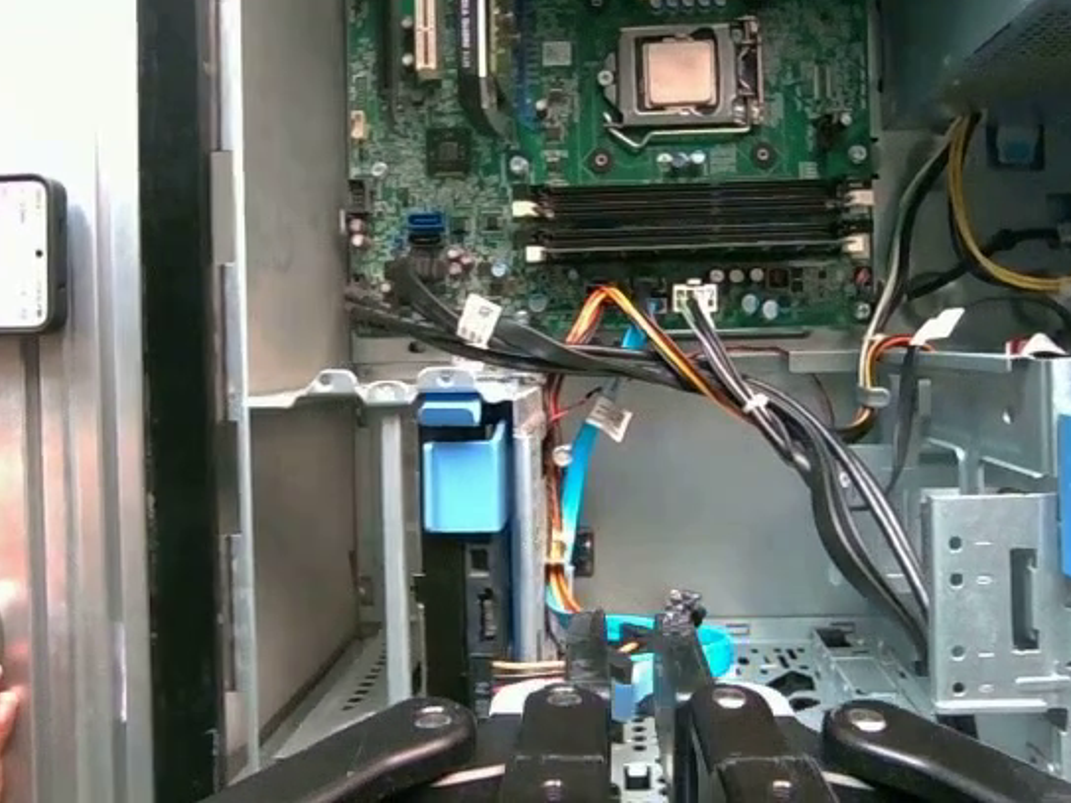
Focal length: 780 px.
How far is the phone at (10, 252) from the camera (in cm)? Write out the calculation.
Actual span ~ 7.8 cm
Opposite edges: (10, 176), (10, 334)
Span in the image = 334 - 176 = 158 px
Depth = focal length * actual span / span in the image = 780 * 7.8 / 158 = 38.5 cm
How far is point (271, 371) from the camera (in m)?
0.286
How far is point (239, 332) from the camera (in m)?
0.218
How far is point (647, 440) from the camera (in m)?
0.382
